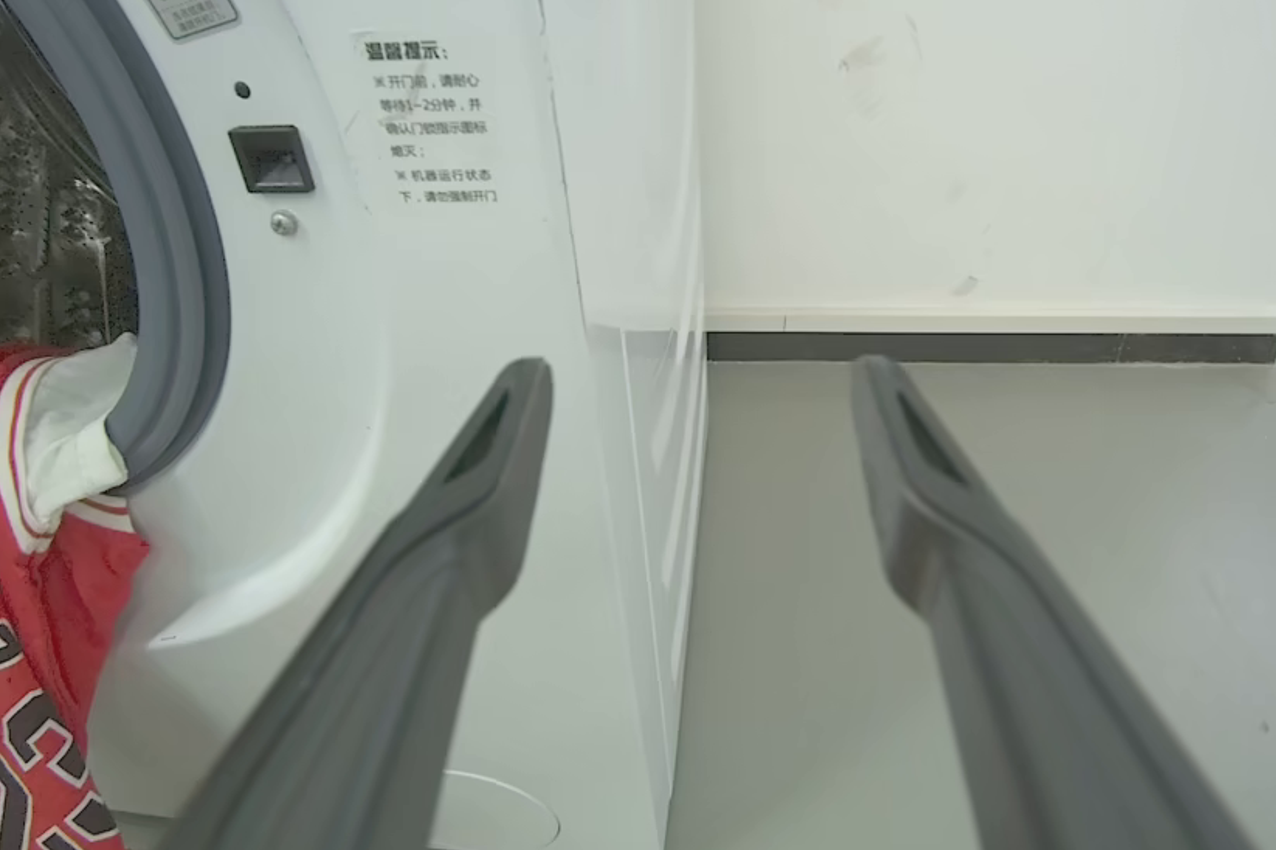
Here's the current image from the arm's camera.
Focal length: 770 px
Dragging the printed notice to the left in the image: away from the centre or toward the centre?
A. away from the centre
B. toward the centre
A.
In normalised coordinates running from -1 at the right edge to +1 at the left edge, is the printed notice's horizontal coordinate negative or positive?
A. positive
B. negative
A.
